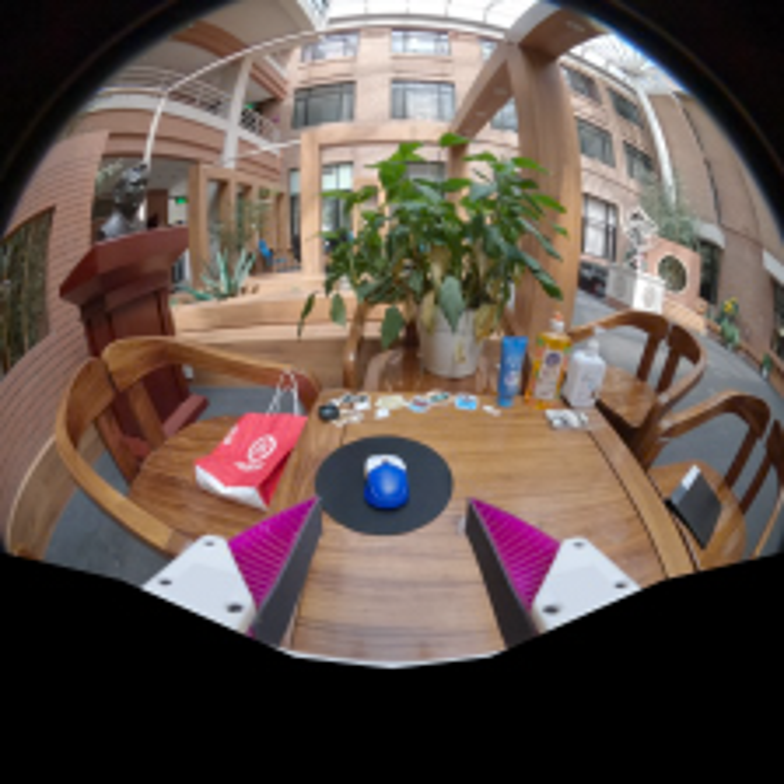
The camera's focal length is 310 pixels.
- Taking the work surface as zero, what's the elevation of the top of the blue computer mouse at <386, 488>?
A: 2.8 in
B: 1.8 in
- B
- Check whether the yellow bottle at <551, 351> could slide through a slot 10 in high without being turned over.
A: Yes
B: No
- A
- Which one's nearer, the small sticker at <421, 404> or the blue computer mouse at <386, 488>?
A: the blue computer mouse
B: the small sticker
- A
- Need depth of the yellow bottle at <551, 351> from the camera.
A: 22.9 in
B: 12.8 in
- A
